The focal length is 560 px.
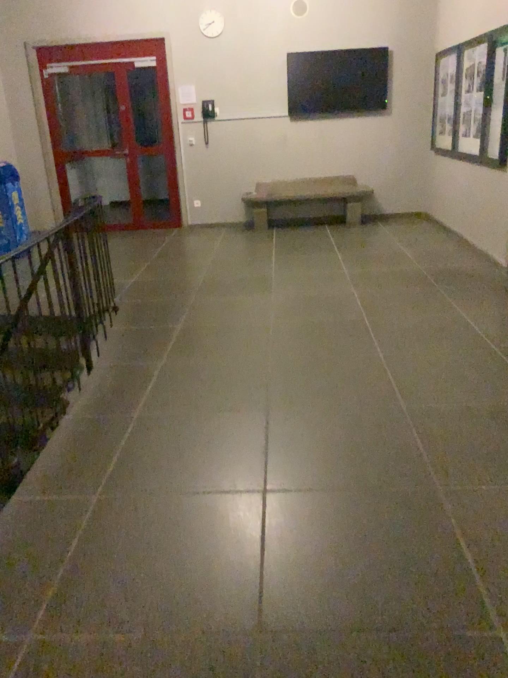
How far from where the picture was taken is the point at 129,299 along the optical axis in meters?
4.73

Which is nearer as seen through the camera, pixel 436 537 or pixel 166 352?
pixel 436 537

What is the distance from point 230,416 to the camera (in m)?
2.85

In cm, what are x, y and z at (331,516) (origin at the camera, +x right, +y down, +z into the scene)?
(29, 68, 209)

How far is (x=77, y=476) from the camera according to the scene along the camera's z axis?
244 centimetres

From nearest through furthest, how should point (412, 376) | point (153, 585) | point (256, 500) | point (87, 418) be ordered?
point (153, 585), point (256, 500), point (87, 418), point (412, 376)

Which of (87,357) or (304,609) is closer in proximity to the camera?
(304,609)

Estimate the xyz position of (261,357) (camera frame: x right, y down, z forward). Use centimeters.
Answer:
(6, 16, 351)

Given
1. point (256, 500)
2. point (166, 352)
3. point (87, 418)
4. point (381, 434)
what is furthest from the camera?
point (166, 352)

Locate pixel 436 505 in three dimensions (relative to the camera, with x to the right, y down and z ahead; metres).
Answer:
(0.69, 0.65, 2.11)

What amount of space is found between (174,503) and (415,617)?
98 centimetres

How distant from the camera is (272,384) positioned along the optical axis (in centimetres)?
316

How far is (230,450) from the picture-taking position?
100 inches

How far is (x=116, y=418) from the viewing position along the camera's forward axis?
2.89m

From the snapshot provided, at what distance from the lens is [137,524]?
6.96 feet

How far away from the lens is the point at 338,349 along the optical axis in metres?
3.57

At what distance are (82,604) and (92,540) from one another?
0.96 feet

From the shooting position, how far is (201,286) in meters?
4.96

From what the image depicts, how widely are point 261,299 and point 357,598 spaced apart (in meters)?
3.04

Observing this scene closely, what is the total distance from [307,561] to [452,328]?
2.37m

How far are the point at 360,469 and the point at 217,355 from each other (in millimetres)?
1458

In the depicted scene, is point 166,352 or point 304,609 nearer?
point 304,609

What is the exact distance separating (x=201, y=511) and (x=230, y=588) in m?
0.41
